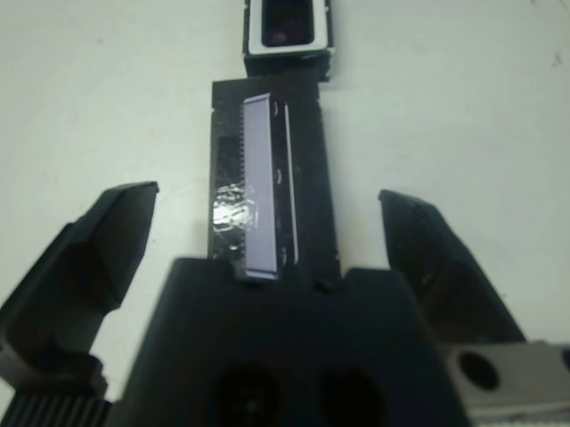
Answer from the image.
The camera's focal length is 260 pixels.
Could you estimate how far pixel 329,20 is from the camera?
0.149 meters
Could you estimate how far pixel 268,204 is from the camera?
0.120 meters
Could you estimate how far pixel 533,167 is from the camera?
0.132 meters
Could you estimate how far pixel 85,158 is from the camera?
0.169 meters
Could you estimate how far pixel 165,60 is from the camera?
0.186 meters
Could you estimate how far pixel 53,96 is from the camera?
0.188 meters
